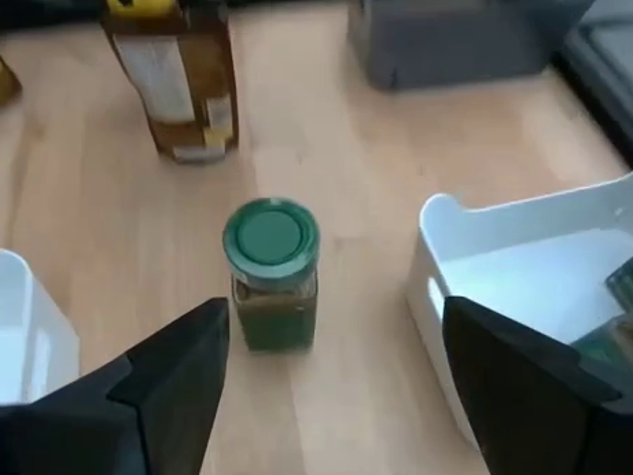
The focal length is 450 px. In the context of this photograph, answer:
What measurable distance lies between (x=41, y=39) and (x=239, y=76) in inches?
8.69

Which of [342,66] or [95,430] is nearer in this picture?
[95,430]

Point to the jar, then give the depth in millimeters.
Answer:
(272, 279), 195 millimeters

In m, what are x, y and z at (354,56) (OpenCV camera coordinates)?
(0.038, -0.180, 0.446)

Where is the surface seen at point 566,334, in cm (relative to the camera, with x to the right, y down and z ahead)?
(16.1, 6.2, 29.2)

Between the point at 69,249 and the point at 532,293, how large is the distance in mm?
329

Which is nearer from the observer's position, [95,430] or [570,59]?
[95,430]

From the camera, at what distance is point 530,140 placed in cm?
38.9

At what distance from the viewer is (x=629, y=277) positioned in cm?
29.2

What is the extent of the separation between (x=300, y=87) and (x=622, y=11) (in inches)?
94.38

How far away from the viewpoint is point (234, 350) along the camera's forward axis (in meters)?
0.282

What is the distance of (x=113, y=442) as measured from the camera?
0.051m

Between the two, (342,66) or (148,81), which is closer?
(148,81)

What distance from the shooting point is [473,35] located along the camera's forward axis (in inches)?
14.91

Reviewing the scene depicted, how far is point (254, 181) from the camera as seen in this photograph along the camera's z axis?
356 mm

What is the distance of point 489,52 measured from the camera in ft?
1.309

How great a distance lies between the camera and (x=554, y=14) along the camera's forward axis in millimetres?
376

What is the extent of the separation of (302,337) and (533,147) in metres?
0.267
